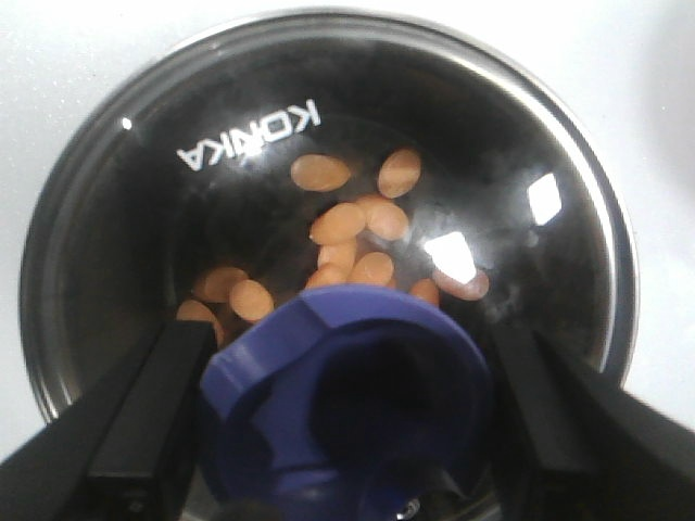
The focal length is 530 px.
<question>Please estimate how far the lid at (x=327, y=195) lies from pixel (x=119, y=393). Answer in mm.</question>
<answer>approx. 167mm</answer>
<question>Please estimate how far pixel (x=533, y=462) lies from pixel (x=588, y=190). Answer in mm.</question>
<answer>approx. 158mm</answer>
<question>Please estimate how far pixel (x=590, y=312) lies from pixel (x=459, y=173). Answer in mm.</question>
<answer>approx. 80mm</answer>
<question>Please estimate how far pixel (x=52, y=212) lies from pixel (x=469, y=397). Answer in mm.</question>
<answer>approx. 144mm</answer>
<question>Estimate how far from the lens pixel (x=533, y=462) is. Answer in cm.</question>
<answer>approx. 7.9cm</answer>
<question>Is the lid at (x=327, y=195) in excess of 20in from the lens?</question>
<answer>nope</answer>
